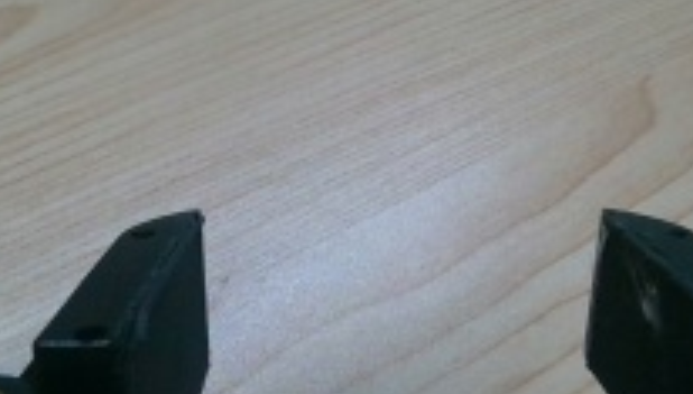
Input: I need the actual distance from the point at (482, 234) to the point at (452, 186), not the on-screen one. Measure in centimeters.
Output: Around 1.4 cm
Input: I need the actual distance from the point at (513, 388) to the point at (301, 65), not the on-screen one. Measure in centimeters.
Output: Around 9.3 cm
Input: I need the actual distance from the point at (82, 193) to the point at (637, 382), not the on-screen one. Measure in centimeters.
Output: Around 11.3 cm
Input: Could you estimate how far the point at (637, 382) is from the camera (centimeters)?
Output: Around 8.8 cm
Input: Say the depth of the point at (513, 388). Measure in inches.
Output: Around 5.6 in
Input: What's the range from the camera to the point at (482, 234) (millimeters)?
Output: Around 163 mm
